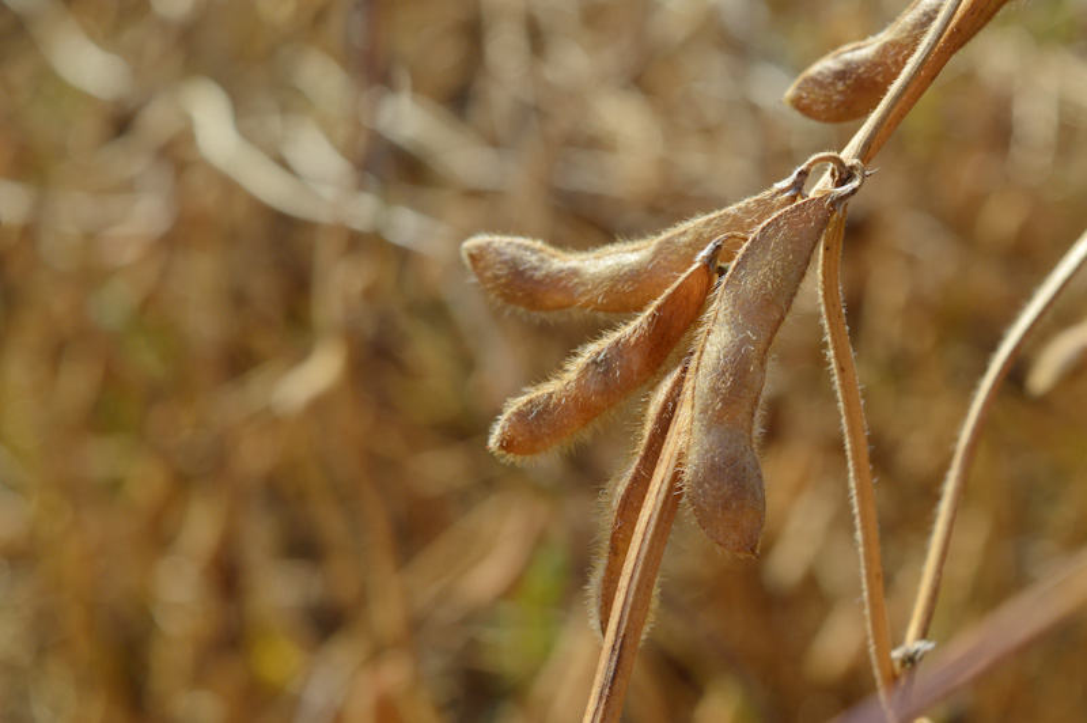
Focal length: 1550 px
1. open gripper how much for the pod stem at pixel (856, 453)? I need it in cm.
0.2
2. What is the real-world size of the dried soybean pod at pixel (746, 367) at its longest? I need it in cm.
4.2
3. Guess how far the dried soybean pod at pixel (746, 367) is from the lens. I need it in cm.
16.8
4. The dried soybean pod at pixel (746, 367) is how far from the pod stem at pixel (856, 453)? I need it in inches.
1.0
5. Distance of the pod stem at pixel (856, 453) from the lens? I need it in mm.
185
